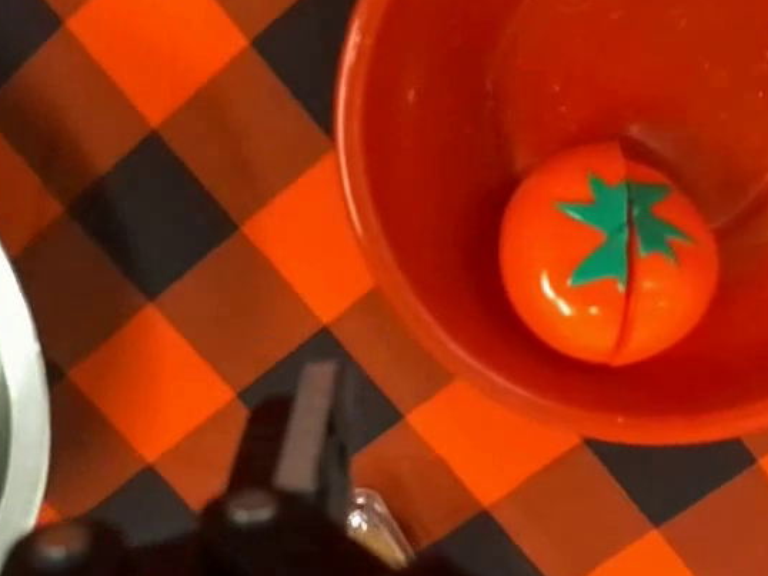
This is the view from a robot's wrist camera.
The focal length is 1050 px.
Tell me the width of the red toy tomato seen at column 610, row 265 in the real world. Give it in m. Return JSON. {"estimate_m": 0.059}
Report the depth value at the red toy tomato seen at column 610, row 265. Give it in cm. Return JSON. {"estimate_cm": 27.0}
